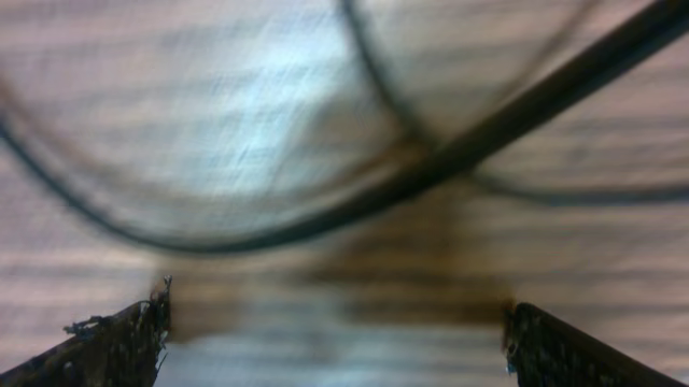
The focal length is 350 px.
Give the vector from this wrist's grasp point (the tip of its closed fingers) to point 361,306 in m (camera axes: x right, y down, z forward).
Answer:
(0.006, -0.002, 0.006)

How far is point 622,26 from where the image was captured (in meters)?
0.089

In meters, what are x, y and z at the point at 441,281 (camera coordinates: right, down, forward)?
(0.029, 0.026, 0.100)

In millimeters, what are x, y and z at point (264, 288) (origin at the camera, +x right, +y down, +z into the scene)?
(-22, 28, 100)

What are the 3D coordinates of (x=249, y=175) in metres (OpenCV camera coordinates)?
(-0.025, -0.004, 0.095)

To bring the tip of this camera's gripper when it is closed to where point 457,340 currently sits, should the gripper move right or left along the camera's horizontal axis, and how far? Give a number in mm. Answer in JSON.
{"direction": "right", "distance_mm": 34}

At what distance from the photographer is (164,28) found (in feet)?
0.292

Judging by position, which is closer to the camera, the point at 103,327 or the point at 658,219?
the point at 103,327

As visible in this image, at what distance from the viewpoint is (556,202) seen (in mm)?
96

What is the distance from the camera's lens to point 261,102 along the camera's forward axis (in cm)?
9.2

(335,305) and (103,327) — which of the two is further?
(335,305)

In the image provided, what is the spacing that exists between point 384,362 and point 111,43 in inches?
4.58

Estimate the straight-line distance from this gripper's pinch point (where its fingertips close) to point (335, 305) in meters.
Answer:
0.007

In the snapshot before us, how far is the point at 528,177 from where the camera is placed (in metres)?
0.095

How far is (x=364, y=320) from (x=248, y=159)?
2.24 inches

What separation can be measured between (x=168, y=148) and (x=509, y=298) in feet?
0.344

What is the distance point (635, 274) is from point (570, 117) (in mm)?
50

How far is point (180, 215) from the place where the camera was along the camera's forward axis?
0.097 m

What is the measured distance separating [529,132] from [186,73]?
9.2cm

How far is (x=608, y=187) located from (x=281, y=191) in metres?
0.090

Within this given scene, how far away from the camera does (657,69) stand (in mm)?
90

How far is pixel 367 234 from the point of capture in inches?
3.85

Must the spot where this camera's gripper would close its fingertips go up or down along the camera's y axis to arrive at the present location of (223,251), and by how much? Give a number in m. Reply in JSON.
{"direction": "up", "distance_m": 0.018}

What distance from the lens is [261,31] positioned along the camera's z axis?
89 mm
